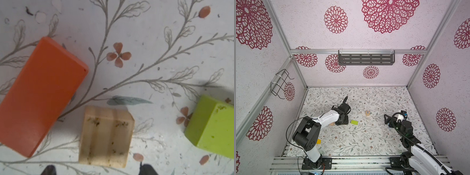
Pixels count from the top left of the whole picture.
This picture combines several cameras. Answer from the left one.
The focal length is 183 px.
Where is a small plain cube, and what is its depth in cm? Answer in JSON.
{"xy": [105, 136], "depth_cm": 10.7}
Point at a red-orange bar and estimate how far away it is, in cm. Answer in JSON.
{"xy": [36, 97], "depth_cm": 9.9}
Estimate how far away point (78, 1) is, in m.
0.10
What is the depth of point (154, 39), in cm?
11.3
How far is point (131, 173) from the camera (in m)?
0.13
